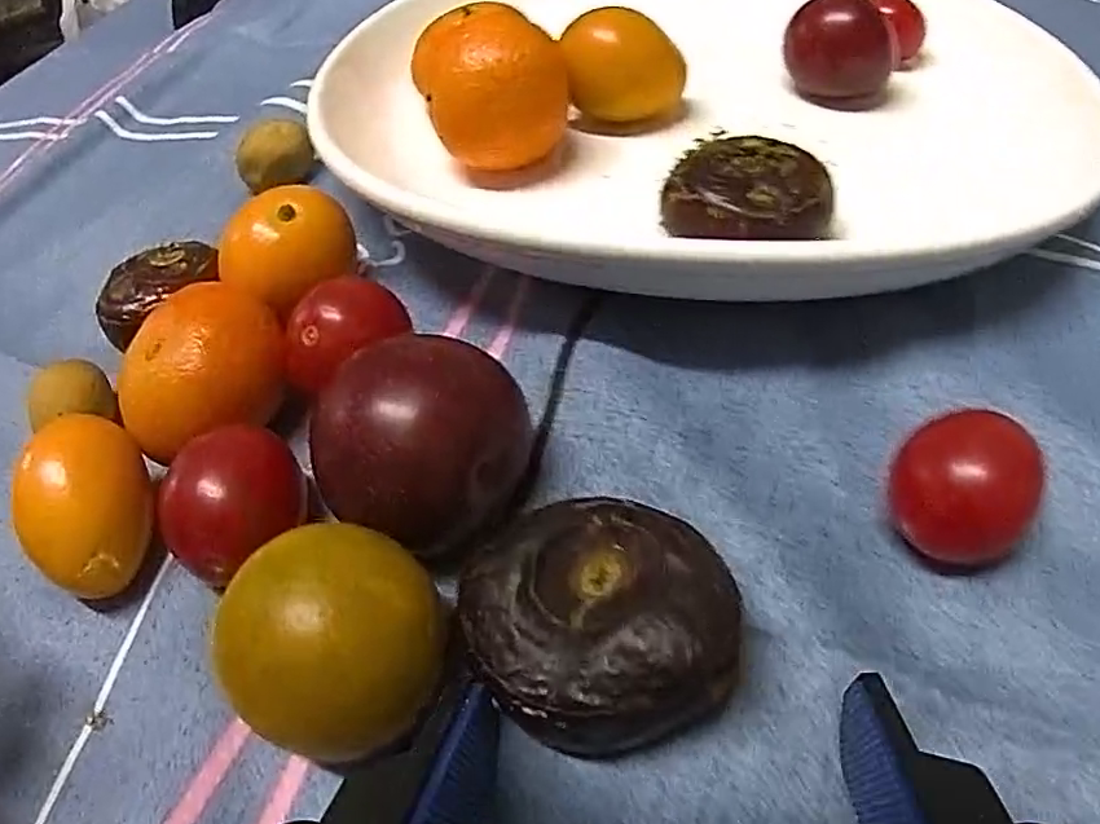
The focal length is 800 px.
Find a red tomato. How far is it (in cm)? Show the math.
Pixel: (971, 470)
Edge pixels: (966, 410), (966, 565)
Span in pixels = 565 − 410 = 155 px
True span ≈ 2.8 cm
Depth = focal length × true span / span in pixels = 800 × 2.8 / 155 = 14.5 cm
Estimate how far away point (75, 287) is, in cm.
20.9
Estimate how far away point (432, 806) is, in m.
0.086
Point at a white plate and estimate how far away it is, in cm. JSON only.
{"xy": [991, 144], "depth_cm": 22.7}
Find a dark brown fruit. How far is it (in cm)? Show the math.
Pixel: (597, 616)
Edge pixels: (485, 681), (722, 562)
Span in pixels = √((722 − 485)² + (681 − 562)²) = 265 px
True span ≈ 4.0 cm
Depth = focal length × true span / span in pixels = 800 × 4.0 / 265 = 12.1 cm
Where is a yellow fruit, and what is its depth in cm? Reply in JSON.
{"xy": [330, 622], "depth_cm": 10.5}
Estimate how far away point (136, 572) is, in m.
0.141
